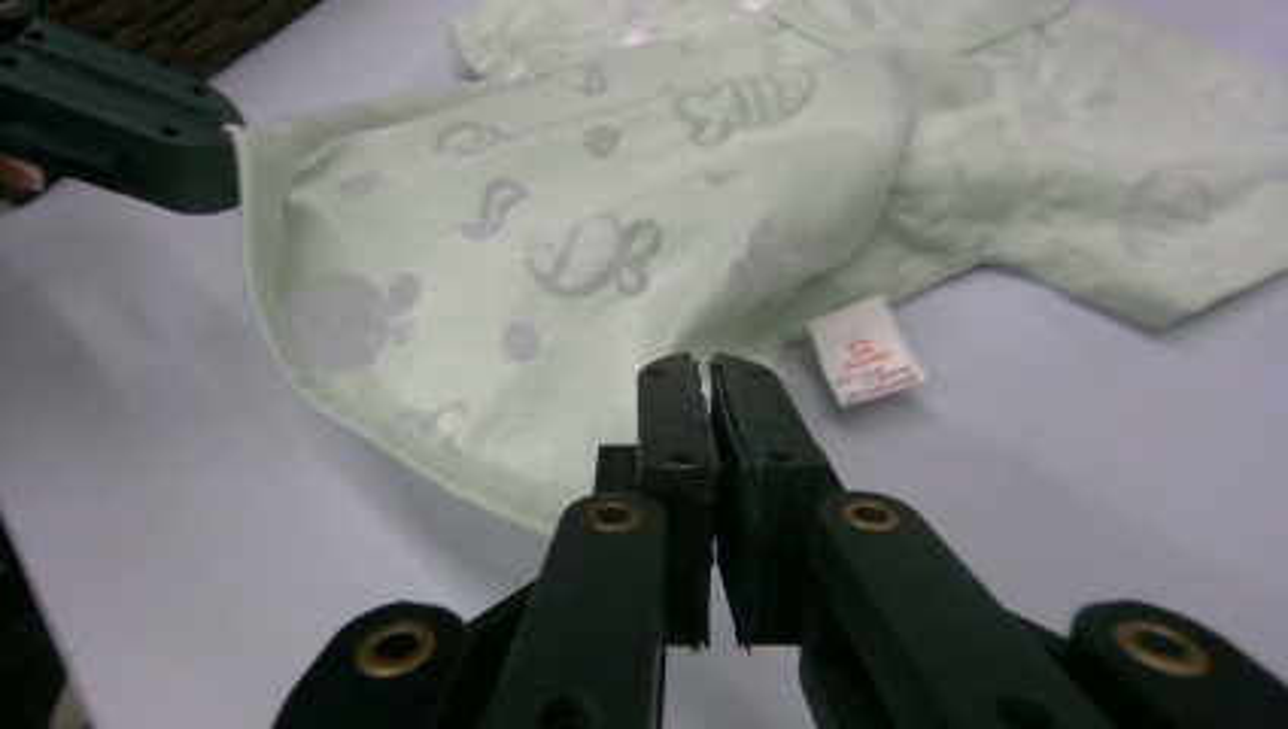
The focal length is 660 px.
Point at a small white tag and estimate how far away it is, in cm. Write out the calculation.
Position in the image: (864, 362)
Edges: (820, 370), (902, 337)
Span in the image = sqrt((902 - 820)^2 + (370 - 337)^2) = 88 px
True span: about 2.1 cm
Depth = focal length * true span / span in the image = 660 * 2.1 / 88 = 15.8 cm
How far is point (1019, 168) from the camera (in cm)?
17.1
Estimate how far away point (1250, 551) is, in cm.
12.4
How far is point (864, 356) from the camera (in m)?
0.15
